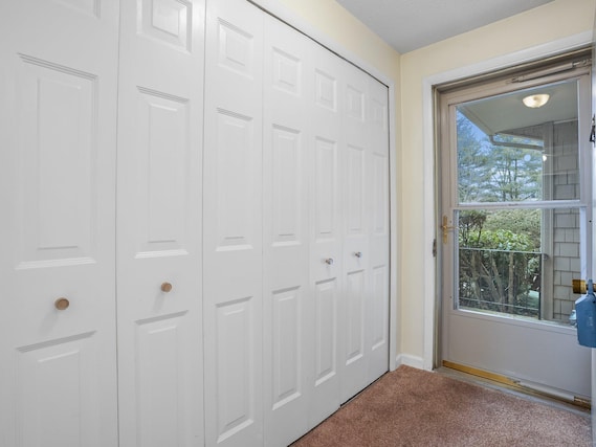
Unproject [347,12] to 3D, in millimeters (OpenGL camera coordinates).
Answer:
(296, 1272, -2018)

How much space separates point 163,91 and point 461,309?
2.39m

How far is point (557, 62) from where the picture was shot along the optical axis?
6.75ft

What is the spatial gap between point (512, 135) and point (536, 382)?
5.30 ft

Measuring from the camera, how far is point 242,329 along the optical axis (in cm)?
143

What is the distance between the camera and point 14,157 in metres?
0.87

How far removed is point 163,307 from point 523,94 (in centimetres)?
251

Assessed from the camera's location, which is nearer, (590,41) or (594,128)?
(594,128)

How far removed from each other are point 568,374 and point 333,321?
1492 mm

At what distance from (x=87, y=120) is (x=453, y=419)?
2196 millimetres

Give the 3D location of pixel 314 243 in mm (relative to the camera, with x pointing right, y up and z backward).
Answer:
(88, -106, -1778)

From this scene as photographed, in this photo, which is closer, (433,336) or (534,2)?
(534,2)

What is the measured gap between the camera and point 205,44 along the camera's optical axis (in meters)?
1.28

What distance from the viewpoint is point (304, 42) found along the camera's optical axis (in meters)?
1.72

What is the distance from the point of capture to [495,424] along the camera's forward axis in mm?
1809

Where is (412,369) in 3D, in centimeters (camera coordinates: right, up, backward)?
(84, -107, -247)

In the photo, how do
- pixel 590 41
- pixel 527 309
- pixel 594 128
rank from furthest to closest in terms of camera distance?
pixel 527 309, pixel 590 41, pixel 594 128

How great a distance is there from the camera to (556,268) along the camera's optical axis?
2.12 metres

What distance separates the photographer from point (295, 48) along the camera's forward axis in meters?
1.66

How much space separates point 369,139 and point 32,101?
5.82ft

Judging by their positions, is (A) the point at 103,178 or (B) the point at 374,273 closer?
(A) the point at 103,178

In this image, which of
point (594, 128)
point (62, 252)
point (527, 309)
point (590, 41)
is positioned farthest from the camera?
point (527, 309)

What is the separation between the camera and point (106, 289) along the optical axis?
1.03 meters
